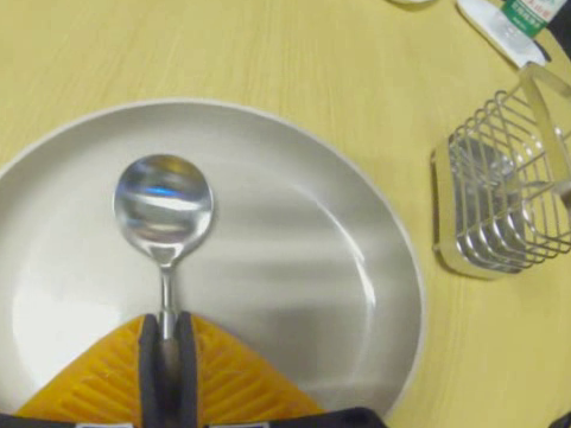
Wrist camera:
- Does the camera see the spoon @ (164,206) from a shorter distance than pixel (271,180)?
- Yes.
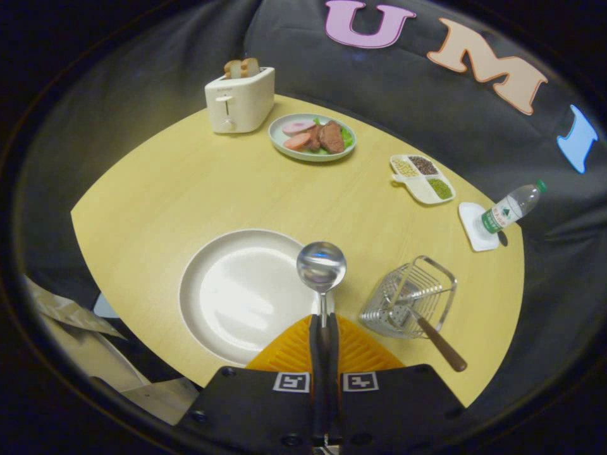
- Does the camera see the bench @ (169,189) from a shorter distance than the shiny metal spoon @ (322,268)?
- No.
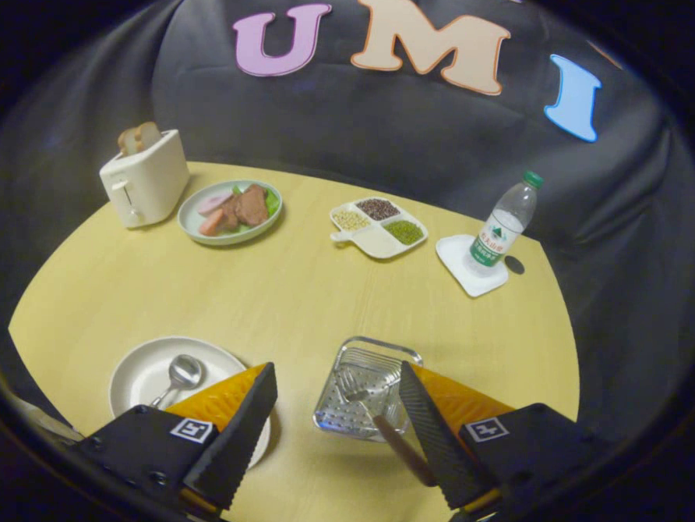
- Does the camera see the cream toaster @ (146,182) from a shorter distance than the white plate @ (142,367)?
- No.
